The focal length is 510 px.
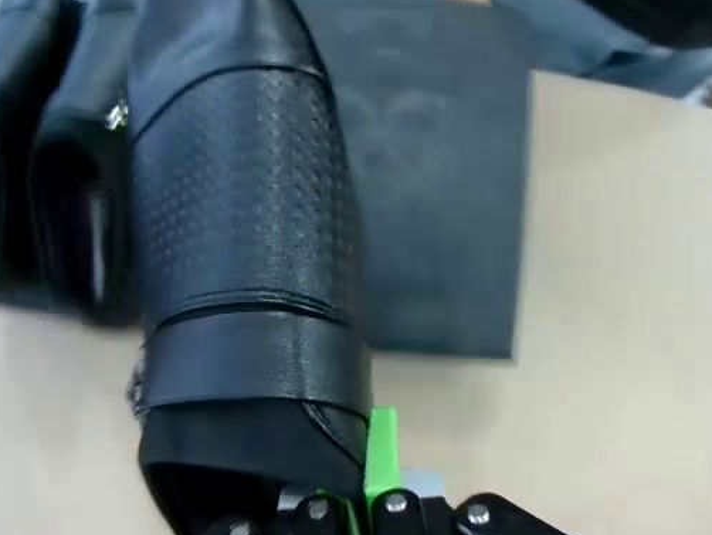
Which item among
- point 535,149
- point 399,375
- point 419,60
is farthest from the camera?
point 535,149

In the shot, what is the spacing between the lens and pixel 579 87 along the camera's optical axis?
445 millimetres

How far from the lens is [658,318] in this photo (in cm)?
40.6

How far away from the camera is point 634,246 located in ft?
1.372

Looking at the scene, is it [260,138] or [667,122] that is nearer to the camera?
[260,138]

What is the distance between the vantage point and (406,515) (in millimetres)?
99

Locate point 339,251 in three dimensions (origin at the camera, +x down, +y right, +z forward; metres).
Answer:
(-0.004, -0.004, 0.137)

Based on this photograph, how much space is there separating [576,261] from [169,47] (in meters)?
0.369

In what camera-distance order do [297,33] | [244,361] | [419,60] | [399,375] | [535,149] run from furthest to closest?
[535,149]
[399,375]
[419,60]
[297,33]
[244,361]

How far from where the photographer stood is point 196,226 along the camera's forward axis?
0.429 feet

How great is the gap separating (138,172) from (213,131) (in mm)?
32

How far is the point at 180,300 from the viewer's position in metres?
0.125

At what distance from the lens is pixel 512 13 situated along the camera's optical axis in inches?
12.91

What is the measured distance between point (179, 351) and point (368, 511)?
6.0 cm

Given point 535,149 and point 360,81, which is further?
point 535,149

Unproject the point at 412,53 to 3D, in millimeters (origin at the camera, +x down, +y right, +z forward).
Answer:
(-148, 38, 334)

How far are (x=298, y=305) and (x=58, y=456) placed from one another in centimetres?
40.6

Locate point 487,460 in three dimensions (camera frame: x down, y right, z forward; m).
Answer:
(0.156, 0.107, 0.388)

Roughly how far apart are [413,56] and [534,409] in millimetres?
289

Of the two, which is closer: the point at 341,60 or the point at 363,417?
the point at 363,417

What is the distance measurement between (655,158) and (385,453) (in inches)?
17.62

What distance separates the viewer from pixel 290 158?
0.448 ft

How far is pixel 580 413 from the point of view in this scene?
393 mm
